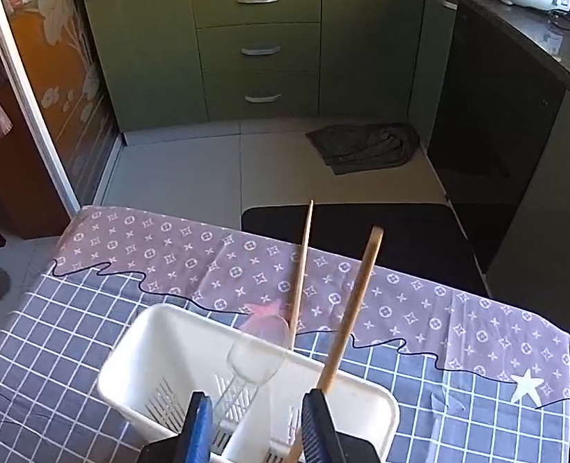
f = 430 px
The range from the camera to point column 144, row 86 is 1630 millimetres.
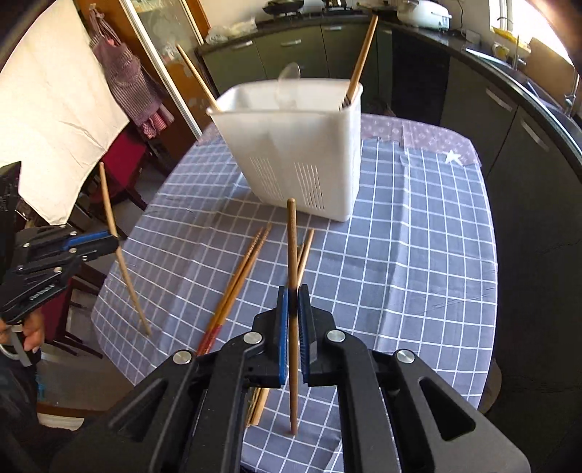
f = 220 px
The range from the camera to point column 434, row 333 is 182 millimetres.
